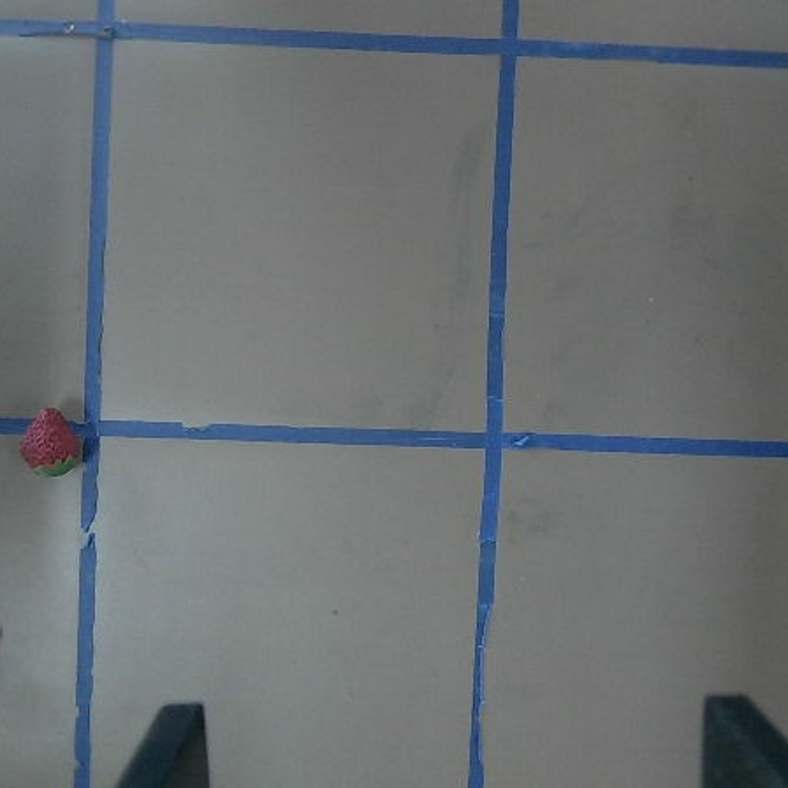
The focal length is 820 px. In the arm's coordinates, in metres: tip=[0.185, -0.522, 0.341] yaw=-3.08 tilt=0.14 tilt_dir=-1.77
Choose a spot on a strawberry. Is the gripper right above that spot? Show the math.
Strawberry: at (51, 447)
Where the gripper would land: (395, 534)
Error right in the picture ≈ -0.199 m
Error up in the picture ≈ 0.058 m
Picture right, in the arm's axes = (cos(yaw), sin(yaw)) = (cos(-3.08), sin(-3.08)) = (-0.998, -0.062)
Picture up, in the arm's axes = (-sin(yaw), cos(yaw)) = (0.062, -0.998)
Move = error right · picture right + error up · picture up = -0.199 · (-0.998, -0.062) + 0.058 · (0.062, -0.998) = (0.202, -0.046) m
Target = tip + move = (0.185, -0.522) + (0.202, -0.046) = (0.387, -0.568) m
Length of the move = √(0.202² + (-0.046)²) = 0.207 m
Lined up (within 0.02 m)? 0.207 ≥ 0.02, so no
